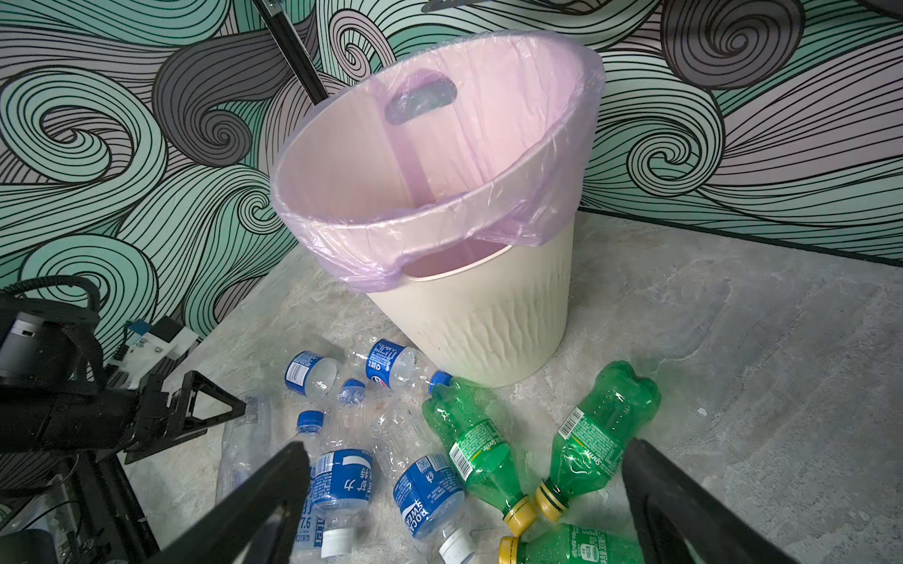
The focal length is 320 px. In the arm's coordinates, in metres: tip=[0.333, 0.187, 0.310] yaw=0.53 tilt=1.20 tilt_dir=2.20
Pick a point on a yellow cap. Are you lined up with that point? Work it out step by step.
Yellow cap: at (522, 515)
Spot straight below the gripper: (534, 535)
Offset right in the picture ≈ -0.008 m
Offset up in the picture ≈ 0.013 m
Picture right, in the arm's axes = (cos(yaw), sin(yaw)) = (cos(0.53), sin(0.53)) = (0.863, 0.506)
Picture up, in the arm's axes = (-sin(yaw), cos(yaw)) = (-0.506, 0.863)
Move = offset right · picture right + offset up · picture up = -0.008 · (0.863, 0.506) + 0.013 · (-0.506, 0.863) = (-0.013, 0.007) m
Goal = tip + move = (0.333, 0.187) + (-0.013, 0.007) = (0.320, 0.194) m
Length of the move = √((-0.013)² + 0.007²) = 0.015 m
Lined up (within 0.02 m)? 0.015 < 0.02, so yes
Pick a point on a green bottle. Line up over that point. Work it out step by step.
Green bottle: at (622, 402)
Spot straight below the gripper: (534, 535)
Offset right in the picture ≈ 0.103 m
Offset up in the picture ≈ 0.093 m
Picture right, in the arm's axes = (cos(yaw), sin(yaw)) = (cos(0.53), sin(0.53)) = (0.863, 0.506)
Picture up, in the arm's axes = (-sin(yaw), cos(yaw)) = (-0.506, 0.863)
Move = offset right · picture right + offset up · picture up = 0.103 · (0.863, 0.506) + 0.093 · (-0.506, 0.863) = (0.042, 0.132) m
Goal = tip + move = (0.333, 0.187) + (0.042, 0.132) = (0.375, 0.319) m
Length of the move = √(0.042² + 0.132²) = 0.139 m
Already lined up (within 0.02 m)? 0.139 ≥ 0.02, so no
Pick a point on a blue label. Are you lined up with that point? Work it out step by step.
Blue label: at (428, 482)
Spot straight below the gripper: (534, 535)
Offset right in the picture ≈ -0.096 m
Offset up in the picture ≈ 0.040 m
Picture right, in the arm's axes = (cos(yaw), sin(yaw)) = (cos(0.53), sin(0.53)) = (0.863, 0.506)
Picture up, in the arm's axes = (-sin(yaw), cos(yaw)) = (-0.506, 0.863)
Move = offset right · picture right + offset up · picture up = -0.096 · (0.863, 0.506) + 0.040 · (-0.506, 0.863) = (-0.103, -0.014) m
Goal = tip + move = (0.333, 0.187) + (-0.103, -0.014) = (0.230, 0.173) m
Length of the move = √((-0.103)² + (-0.014)²) = 0.104 m
Lined up (within 0.02 m)? 0.104 ≥ 0.02, so no
